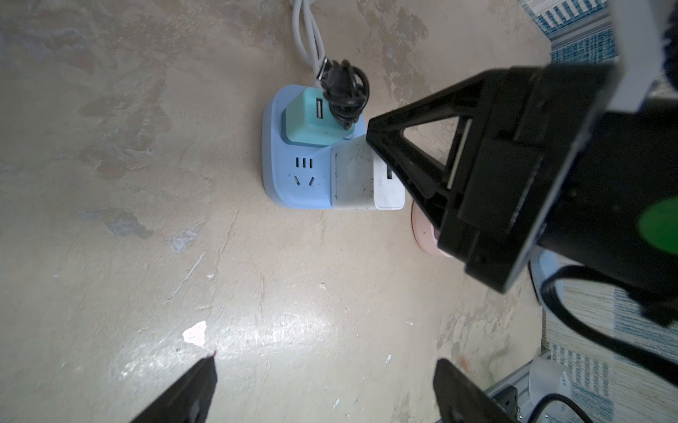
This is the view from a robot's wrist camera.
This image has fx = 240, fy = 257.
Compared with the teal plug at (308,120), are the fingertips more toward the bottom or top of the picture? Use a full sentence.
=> The fingertips are nearer the bottom of the picture than the teal plug at (308,120).
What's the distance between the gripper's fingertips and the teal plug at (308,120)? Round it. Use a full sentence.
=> From the fingertips, the distance to the teal plug at (308,120) comes to 13 cm.
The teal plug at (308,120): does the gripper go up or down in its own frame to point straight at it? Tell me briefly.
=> The gripper should go up.
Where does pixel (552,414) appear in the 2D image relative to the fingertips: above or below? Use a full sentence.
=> Pixel (552,414) appears below the fingertips in the 2D image.
